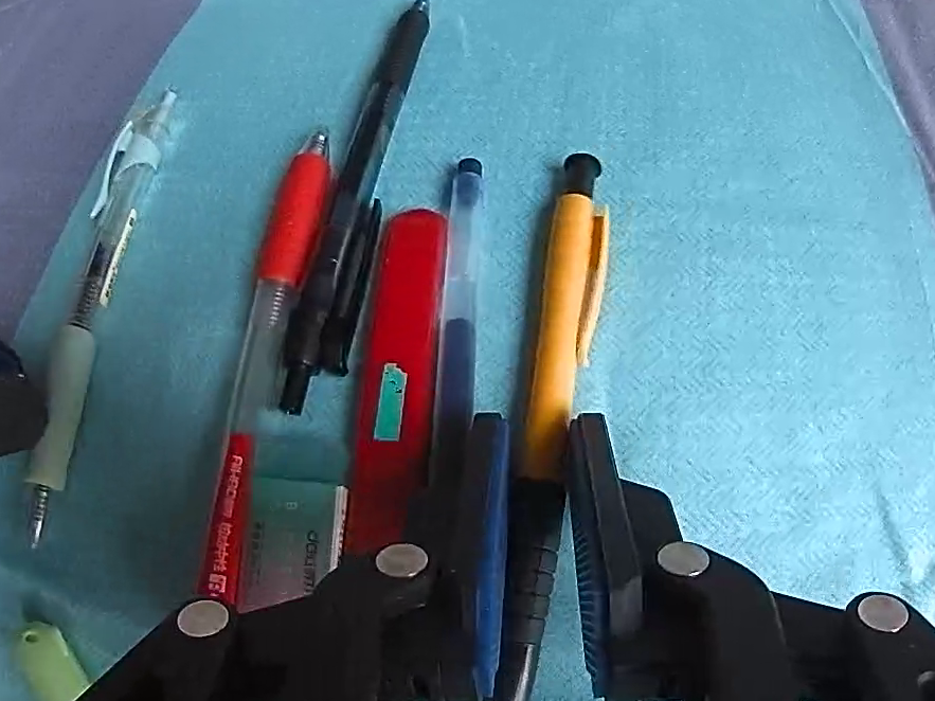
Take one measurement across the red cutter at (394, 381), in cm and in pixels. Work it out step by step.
Real span ≈ 1.6 cm
Edges: (359, 378), (434, 385)
Apparent span = √((434 - 359)² + (385 - 378)²) = 75 px
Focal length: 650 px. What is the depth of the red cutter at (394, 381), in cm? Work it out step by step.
Depth = focal length × real span / apparent span = 650 × 1.6 / 75 = 13.9 cm
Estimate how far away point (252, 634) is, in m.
0.07
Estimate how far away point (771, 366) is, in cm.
13.6
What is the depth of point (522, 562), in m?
0.11
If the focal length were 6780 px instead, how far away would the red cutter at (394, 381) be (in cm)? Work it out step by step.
Depth = focal length × real span / apparent span = 6780 × 1.6 / 75 = 144.6 cm
